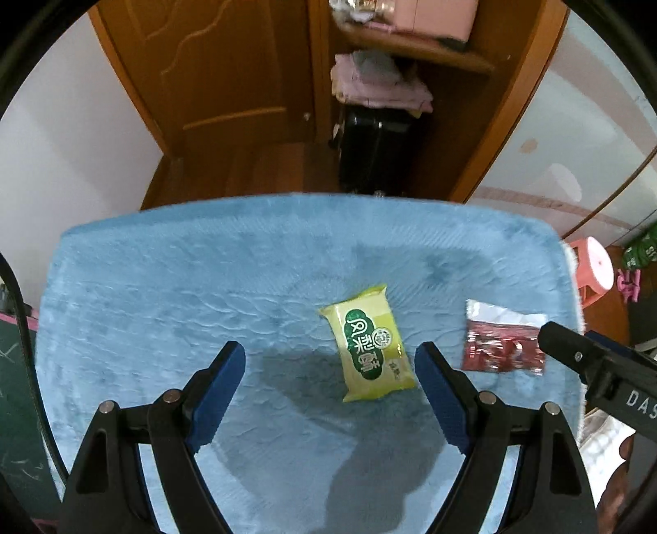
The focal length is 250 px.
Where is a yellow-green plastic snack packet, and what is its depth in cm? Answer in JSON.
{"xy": [375, 360], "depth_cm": 14.9}
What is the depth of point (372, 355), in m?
0.150
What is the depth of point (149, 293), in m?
0.171
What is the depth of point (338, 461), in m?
0.131
